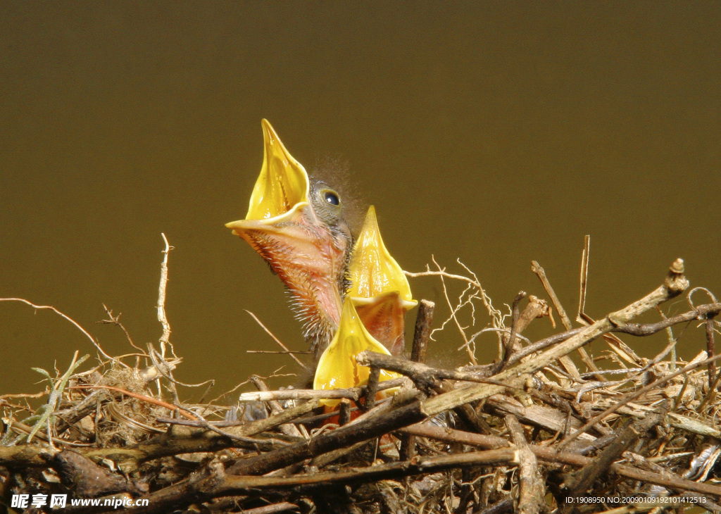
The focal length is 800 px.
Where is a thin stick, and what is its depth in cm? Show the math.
Position in the image: (162, 301)
Endpoints: (163, 234), (163, 358)
Size in the image = 358 - 234 = 124 px
Real size ≈ 3.5 cm
Distance = focal length · real size / size in the image = 800 · 3.5 / 124 = 22.6 cm
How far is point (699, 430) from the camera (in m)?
0.195
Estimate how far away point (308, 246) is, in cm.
25.3
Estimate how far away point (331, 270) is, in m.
0.260
